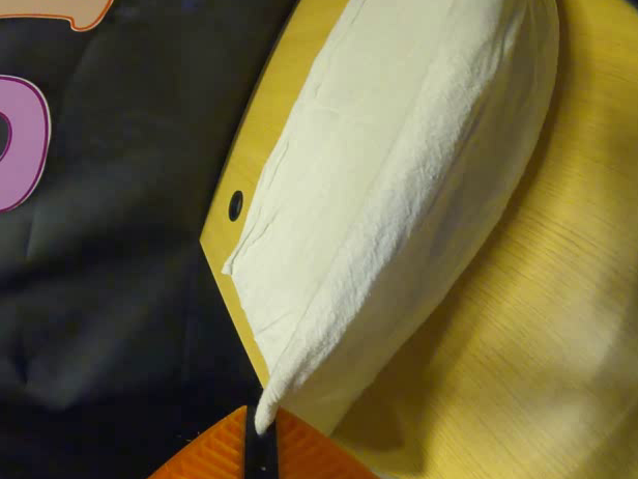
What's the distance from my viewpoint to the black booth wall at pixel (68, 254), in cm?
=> 45.1
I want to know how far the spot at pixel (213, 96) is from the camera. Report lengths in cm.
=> 50.8
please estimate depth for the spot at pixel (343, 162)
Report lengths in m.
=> 0.316
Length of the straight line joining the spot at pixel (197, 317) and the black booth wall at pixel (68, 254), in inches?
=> 11.6
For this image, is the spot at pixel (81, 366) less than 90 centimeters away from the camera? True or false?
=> true
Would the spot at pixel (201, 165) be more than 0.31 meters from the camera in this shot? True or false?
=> true
